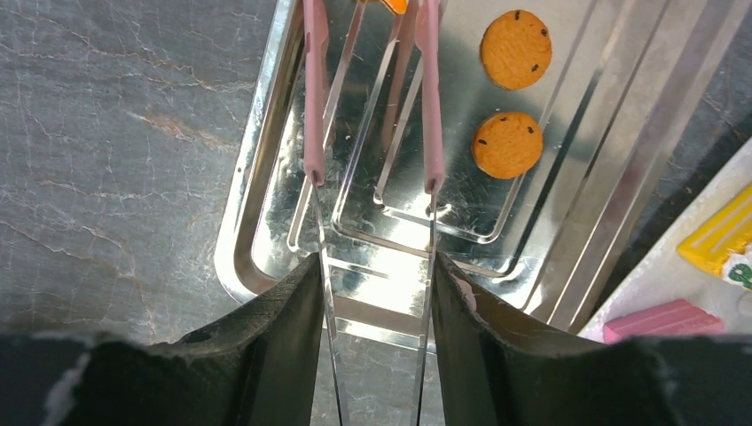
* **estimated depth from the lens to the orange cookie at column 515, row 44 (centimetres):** 22.3
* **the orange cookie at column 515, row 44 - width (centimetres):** 4.2
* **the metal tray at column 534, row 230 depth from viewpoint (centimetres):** 26.3
